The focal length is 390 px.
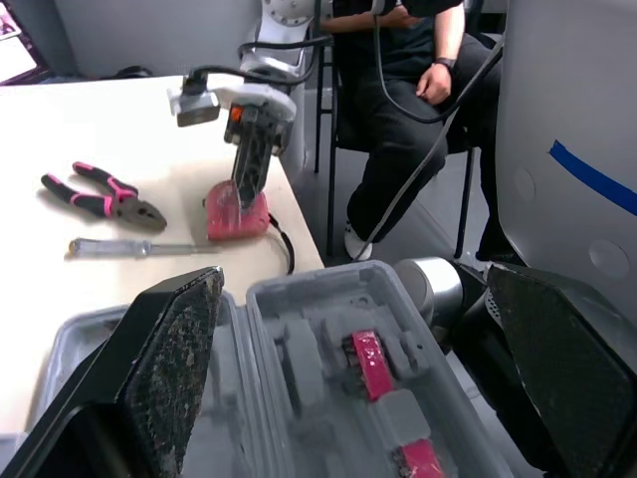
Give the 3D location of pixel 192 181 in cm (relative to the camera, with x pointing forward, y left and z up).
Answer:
(42.2, 13.9, 6.3)

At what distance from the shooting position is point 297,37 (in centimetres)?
34.6

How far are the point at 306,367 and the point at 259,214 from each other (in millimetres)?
157

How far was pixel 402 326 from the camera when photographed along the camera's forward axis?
0.274 meters

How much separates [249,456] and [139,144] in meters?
0.398

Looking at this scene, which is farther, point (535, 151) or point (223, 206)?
point (223, 206)

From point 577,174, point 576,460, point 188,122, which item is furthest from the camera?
point 188,122

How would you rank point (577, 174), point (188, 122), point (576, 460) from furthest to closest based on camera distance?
point (188, 122) → point (577, 174) → point (576, 460)

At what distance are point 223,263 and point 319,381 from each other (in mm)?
142

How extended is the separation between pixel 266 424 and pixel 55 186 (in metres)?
0.319

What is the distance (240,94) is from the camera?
1.043 ft

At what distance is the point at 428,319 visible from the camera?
1.257 feet

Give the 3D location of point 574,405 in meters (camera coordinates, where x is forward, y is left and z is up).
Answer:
(0.070, -0.045, -0.030)

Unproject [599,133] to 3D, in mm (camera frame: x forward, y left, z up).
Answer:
(164, -116, 45)

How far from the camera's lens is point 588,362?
67 mm

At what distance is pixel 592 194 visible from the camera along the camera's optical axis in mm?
176

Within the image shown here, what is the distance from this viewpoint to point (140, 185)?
0.415 meters

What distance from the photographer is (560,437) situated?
0.074 meters

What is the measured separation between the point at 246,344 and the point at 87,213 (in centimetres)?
23.6

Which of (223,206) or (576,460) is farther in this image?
(223,206)

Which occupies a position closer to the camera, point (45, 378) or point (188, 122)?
point (45, 378)

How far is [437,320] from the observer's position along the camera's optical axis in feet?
1.256

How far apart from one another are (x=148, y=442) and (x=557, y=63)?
0.209 meters
